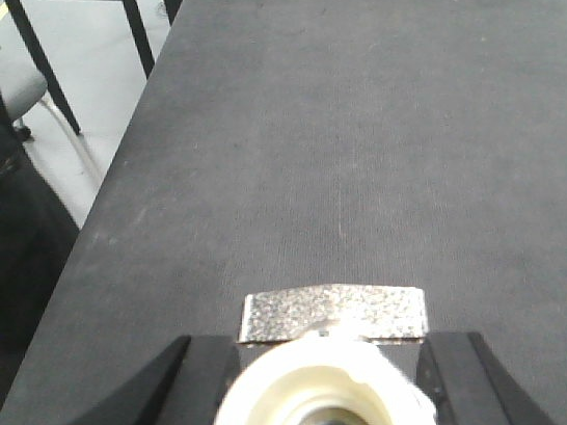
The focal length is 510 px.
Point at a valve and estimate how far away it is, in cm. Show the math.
Location: (329, 405)
Edges: (217, 411), (435, 411)
Apparent size = 435 - 217 = 218 px
True size ≈ 3.9 cm
Depth = focal length × true size / apparent size = 510 × 3.9 / 218 = 9.1 cm
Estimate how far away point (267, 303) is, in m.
0.12
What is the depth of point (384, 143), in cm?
51.8
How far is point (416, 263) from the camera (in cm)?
41.3
